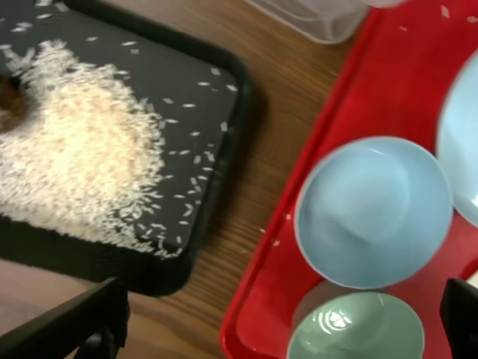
In this gripper-camera shot, is the black tray at (4, 238) positioned more than 5 in from the fingertips, measured point to point?
1. No
2. Yes

2. Yes

As the camera sees it, how much left or right, up or down, and forward or back does the black tray at (4, 238) need to travel to get to the light-blue bowl at (373, 209)?
1. right 11.4 in, then up 0.7 in, then forward 1.7 in
2. left 11.4 in, then up 0.7 in, then forward 1.7 in

1. right 11.4 in, then up 0.7 in, then forward 1.7 in

